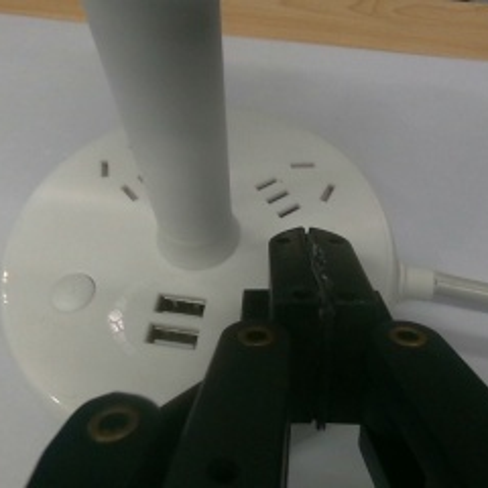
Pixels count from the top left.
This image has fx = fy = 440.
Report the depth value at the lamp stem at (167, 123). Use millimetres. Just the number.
87
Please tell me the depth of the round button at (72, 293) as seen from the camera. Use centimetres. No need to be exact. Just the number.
12
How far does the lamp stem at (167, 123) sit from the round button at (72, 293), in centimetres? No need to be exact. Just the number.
6
